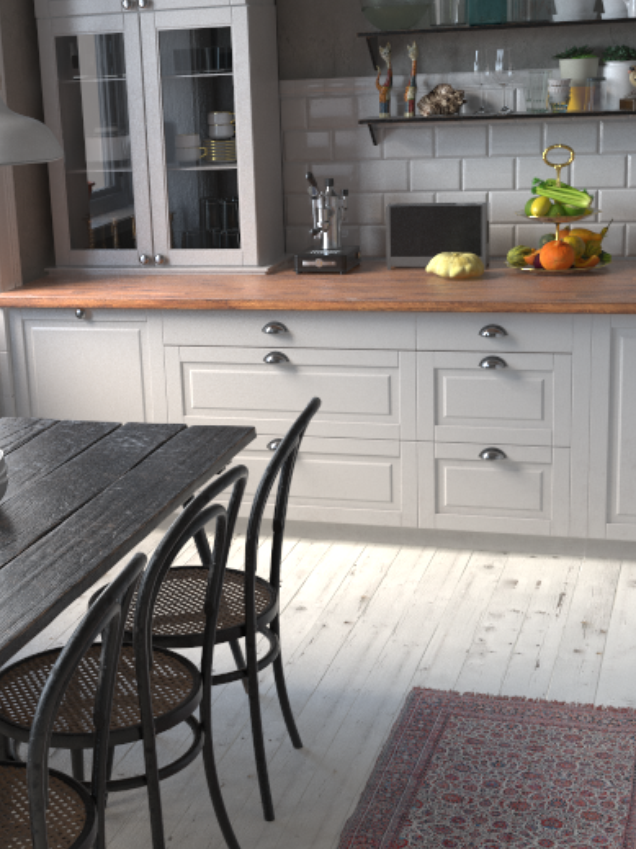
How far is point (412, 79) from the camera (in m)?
5.110
